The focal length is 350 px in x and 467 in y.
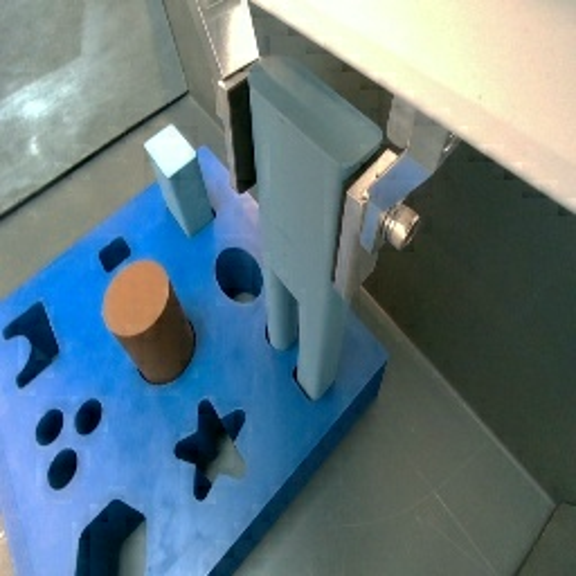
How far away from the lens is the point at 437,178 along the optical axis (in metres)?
0.231

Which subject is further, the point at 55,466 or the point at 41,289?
the point at 41,289

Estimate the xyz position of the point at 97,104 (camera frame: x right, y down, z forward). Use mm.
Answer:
(-223, -167, 423)

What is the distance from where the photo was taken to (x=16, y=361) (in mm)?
255

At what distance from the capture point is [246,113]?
5.38 inches

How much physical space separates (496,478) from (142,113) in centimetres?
46.3

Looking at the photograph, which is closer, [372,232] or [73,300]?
[372,232]

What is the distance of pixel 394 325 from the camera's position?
0.294m

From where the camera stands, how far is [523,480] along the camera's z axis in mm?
236

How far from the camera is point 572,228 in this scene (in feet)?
0.587

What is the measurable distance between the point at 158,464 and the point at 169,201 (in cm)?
15.2

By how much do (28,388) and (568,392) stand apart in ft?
1.144

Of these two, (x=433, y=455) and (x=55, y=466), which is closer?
(x=55, y=466)

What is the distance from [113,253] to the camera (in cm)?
30.2

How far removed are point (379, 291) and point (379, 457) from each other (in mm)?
102

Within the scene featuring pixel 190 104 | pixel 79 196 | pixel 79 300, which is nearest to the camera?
pixel 79 300

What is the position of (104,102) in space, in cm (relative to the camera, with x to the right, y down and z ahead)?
(-21.6, -17.0, 42.6)

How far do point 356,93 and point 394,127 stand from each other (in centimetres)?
15.9

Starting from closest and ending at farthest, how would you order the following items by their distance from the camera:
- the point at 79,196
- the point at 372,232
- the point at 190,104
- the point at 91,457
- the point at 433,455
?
the point at 372,232 < the point at 91,457 < the point at 433,455 < the point at 79,196 < the point at 190,104

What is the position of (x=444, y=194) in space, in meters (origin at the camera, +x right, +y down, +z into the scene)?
(0.107, -0.046, 0.230)

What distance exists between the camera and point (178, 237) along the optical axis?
0.955 feet

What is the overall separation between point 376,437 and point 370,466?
0.056ft

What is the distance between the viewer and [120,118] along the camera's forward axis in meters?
0.432
